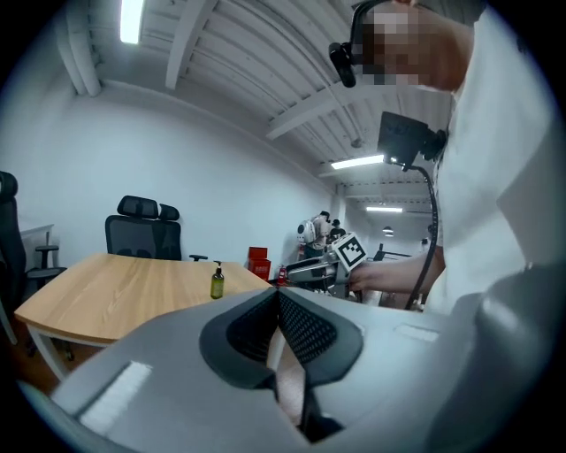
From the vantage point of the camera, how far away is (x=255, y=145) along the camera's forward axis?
1756mm

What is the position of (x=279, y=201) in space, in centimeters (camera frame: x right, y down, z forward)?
(-3.9, -38.7, 215.2)

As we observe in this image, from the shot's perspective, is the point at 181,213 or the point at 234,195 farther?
the point at 234,195

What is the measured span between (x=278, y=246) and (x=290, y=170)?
1333mm

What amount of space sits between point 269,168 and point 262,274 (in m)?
1.609

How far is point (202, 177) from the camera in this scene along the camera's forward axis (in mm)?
1381

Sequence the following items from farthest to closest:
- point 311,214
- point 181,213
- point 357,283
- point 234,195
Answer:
point 311,214 → point 234,195 → point 181,213 → point 357,283

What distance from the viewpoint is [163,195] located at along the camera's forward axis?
3.665ft

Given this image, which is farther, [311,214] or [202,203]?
[311,214]

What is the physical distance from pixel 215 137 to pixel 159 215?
1.113m

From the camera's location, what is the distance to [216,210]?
1.543 metres

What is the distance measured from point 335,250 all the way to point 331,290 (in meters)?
0.094

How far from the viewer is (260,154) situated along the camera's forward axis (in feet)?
6.006

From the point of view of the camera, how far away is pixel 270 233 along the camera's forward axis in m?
2.102

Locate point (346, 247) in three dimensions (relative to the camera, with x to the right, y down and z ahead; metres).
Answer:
(0.147, 0.051, 0.288)

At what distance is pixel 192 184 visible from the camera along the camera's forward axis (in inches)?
51.78

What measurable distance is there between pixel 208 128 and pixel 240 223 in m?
1.289

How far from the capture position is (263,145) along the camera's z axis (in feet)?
6.035

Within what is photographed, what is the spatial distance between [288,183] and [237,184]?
911 mm

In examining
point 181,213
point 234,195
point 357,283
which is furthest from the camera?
point 234,195

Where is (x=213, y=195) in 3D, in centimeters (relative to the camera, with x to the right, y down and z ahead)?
(-83.1, -36.3, 149.6)

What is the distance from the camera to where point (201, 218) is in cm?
143.4

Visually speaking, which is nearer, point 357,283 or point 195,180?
point 357,283
